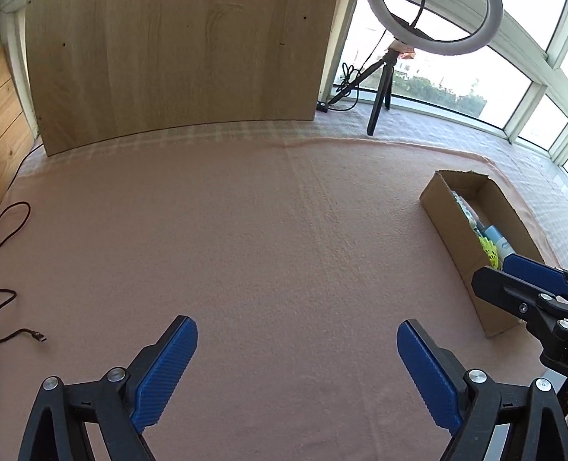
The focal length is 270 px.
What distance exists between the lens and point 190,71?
37.1 centimetres

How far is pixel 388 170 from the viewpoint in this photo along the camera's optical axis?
43.6 cm

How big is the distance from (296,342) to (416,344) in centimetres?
17.5

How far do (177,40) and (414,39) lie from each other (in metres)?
0.425

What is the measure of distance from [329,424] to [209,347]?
13.5cm

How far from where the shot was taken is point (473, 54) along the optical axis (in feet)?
1.745

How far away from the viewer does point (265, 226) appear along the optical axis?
324 millimetres

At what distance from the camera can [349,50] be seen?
1.623 ft

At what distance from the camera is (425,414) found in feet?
0.665

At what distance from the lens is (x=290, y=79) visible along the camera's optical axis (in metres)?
0.430

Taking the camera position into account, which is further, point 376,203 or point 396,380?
point 376,203

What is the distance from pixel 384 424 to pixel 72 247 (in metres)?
0.416

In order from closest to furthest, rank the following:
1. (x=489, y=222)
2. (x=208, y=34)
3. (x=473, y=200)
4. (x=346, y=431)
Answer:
1. (x=346, y=431)
2. (x=208, y=34)
3. (x=489, y=222)
4. (x=473, y=200)

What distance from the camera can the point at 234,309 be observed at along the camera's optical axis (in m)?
0.256

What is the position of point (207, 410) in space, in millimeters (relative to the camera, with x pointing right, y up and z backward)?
(-71, -160, -192)

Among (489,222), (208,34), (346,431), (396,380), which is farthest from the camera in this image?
(489,222)

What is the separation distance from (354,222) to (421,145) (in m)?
0.327

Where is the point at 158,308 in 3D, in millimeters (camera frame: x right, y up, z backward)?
(-130, -78, -243)

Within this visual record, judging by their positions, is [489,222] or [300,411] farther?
[489,222]

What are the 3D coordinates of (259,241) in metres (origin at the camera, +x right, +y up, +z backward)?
(-0.028, -0.013, -0.309)

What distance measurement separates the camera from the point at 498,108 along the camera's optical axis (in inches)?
27.79

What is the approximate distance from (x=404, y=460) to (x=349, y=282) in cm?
21.5

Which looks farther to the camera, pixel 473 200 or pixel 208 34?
pixel 473 200
